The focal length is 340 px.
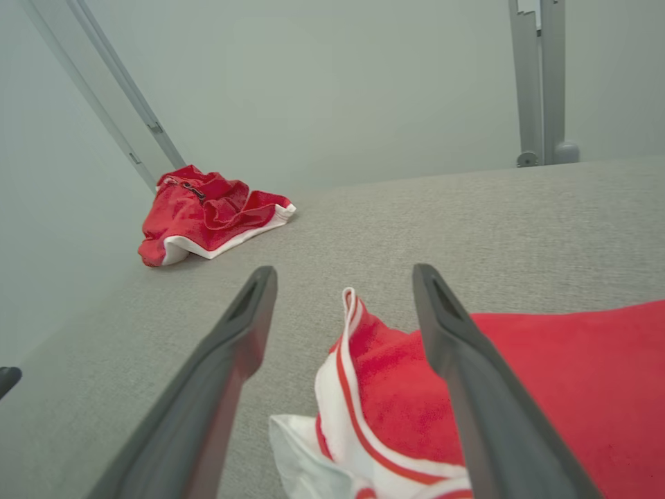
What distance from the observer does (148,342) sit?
0.355 metres

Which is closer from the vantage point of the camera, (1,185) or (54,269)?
(1,185)

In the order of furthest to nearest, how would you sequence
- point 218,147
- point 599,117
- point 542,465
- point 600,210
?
1. point 218,147
2. point 599,117
3. point 600,210
4. point 542,465

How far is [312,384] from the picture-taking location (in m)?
0.235

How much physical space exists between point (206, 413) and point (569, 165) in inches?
16.13

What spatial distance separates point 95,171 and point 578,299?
1103mm

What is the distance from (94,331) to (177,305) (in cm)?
13.9

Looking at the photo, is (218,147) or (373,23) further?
(218,147)

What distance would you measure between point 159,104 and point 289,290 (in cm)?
93.5

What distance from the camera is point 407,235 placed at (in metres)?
0.328

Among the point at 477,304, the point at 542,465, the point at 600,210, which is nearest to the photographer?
the point at 542,465

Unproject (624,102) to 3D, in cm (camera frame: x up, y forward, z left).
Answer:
(23.9, 53.8, -47.3)

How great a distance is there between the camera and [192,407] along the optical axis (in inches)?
2.51

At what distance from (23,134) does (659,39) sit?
4.103ft

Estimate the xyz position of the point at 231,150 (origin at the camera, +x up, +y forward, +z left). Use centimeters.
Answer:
(28.8, 99.4, 29.3)

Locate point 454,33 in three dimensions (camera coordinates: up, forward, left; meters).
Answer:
(0.370, 0.577, -0.208)

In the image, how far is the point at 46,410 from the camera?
0.348 metres

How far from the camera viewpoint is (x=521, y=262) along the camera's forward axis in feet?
0.819

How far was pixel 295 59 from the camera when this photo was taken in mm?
728

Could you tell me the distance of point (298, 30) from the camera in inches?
27.02

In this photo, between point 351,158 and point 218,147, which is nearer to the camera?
point 351,158

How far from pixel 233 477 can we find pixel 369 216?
0.894ft

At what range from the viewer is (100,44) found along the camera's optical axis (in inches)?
34.57
